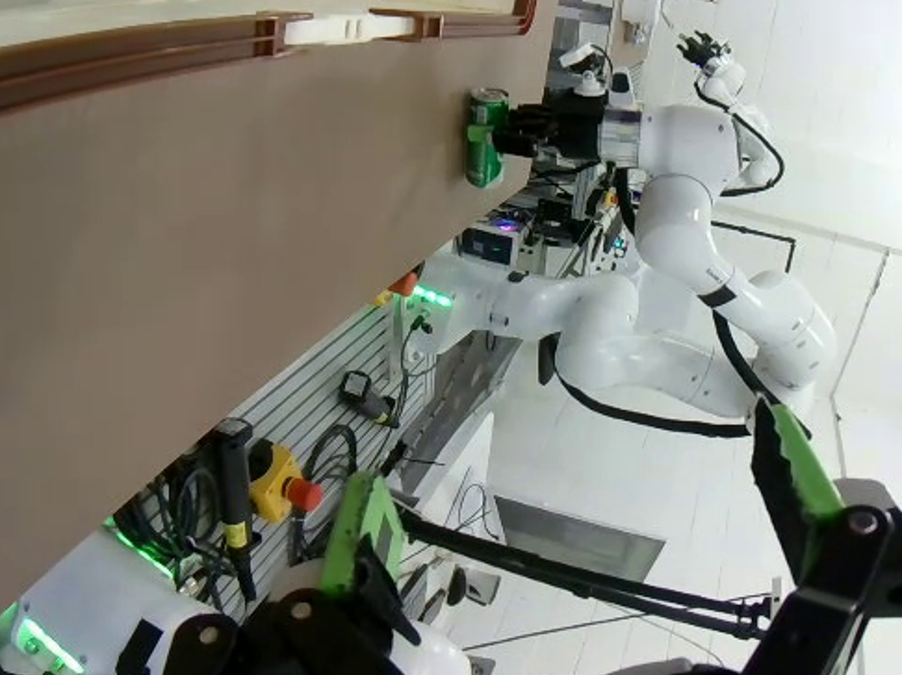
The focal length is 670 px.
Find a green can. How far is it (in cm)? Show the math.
Pixel: (489, 102)
Edges: (481, 186), (490, 87)
Size in the image = sqrt((490 - 481)**2 + (186 - 87)**2) = 99 px
True size ~ 13.9 cm
Distance from the camera = focal length * true size / size in the image = 670 * 13.9 / 99 = 94.1 cm
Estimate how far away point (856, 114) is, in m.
3.945
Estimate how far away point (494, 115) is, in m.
0.858
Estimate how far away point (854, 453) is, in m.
4.122
